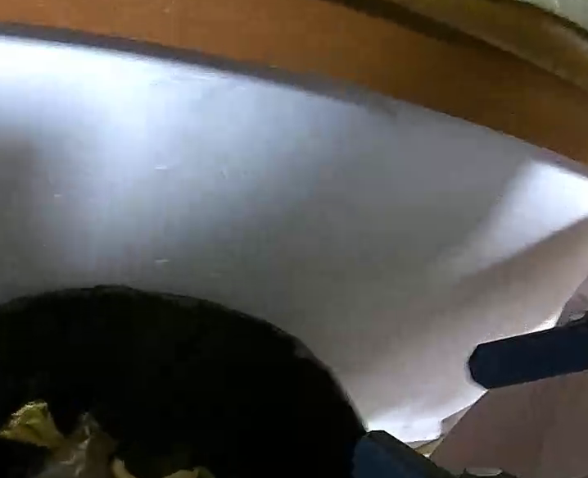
Estimate how far from the lens the white panel at column 92, row 180 is. [inches] Leave out the unit.
Answer:
10.1
Range to the point at column 188, row 475 (inches)? Leave out the unit.
Answer:
15.6
Q: distance between the bed at column 257, row 16 and the white panel at column 92, row 180 (inches)? Leave out the unit.
Answer:
4.5
How much distance separates the camera from the bed at column 257, row 16 (inches)? Leave out the unit.
Answer:
7.2
I'm trying to tell which is farther from the camera, the point at column 470, row 106 or the point at column 182, row 218.
Answer:
point at column 182, row 218
Depth to the point at column 300, row 150, please. [inches] Leave out the unit.
Answer:
10.7
Give me the depth of the point at column 442, row 152. [inches] Leave out the unit.
Answer:
11.4
Tell me how far into the scene the point at column 174, row 460 sits, measured from the camera. [inches] Leave out the unit.
Answer:
15.8
